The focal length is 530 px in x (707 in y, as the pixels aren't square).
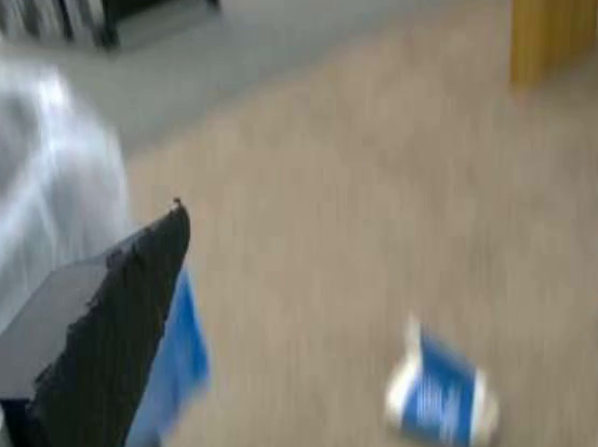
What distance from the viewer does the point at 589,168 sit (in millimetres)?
807

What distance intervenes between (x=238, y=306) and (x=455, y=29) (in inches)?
39.16

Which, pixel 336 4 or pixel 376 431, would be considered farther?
pixel 336 4

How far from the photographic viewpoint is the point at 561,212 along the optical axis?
2.439ft

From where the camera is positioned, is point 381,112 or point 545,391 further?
point 381,112

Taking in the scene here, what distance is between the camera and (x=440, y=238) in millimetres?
765

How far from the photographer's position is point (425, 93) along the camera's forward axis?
3.767 feet

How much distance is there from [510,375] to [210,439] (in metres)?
0.348

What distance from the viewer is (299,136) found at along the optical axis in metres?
1.127

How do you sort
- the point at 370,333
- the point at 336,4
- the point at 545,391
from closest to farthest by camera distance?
the point at 545,391, the point at 370,333, the point at 336,4

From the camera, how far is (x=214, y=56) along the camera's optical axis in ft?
5.493

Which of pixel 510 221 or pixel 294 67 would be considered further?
pixel 294 67

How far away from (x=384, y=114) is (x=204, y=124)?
1.460ft

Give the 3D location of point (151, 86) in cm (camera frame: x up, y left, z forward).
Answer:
(30.0, 42.1, 156.6)

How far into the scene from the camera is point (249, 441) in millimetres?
589

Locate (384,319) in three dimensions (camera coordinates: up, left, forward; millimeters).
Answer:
(-95, -115, 673)

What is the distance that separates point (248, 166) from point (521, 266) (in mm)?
578

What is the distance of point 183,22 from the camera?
2072 millimetres

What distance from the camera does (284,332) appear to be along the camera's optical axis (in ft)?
2.300

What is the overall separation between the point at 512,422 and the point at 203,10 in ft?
6.193

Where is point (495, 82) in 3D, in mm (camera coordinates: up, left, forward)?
(241, -448, 1121)

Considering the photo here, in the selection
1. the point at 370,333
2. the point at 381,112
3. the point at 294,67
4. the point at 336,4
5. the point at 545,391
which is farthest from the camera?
the point at 336,4

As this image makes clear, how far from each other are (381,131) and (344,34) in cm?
59.7
